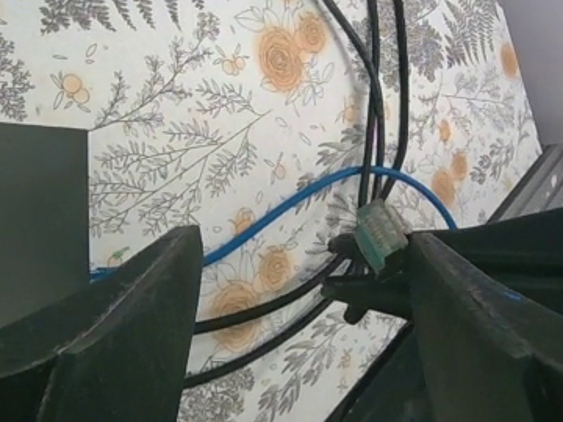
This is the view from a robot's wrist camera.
Seen from the camera, pixel (296, 11) lies at a depth of 0.427 metres.
The camera's distance to pixel (38, 393) comes out to 0.066 metres.
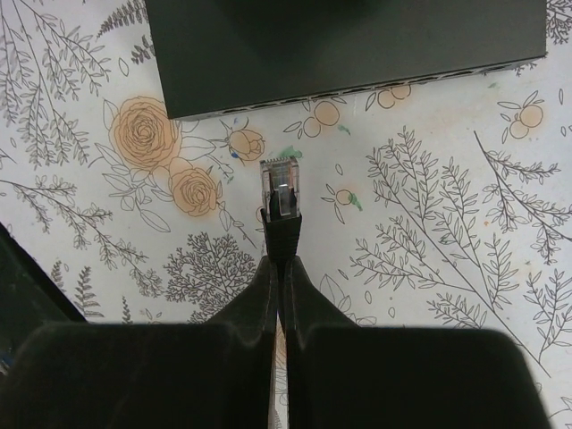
Seen from the camera, pixel (287, 54) lies at a depth of 0.147 metres.
The camera's distance to pixel (323, 409) comes out to 0.031 metres.
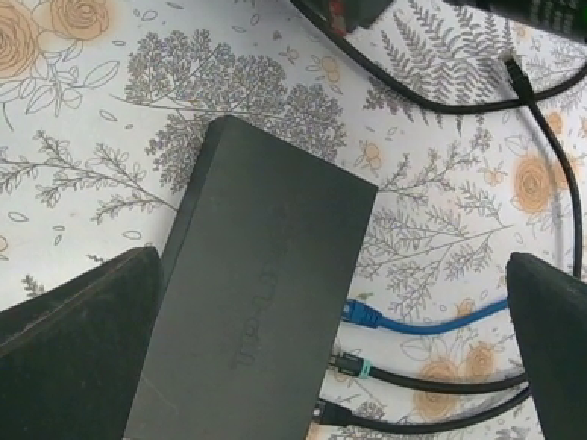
Seen from the camera, pixel (475, 258) lies at a depth of 0.414 metres.
The camera's distance to pixel (109, 343) comes out to 0.124 metres.
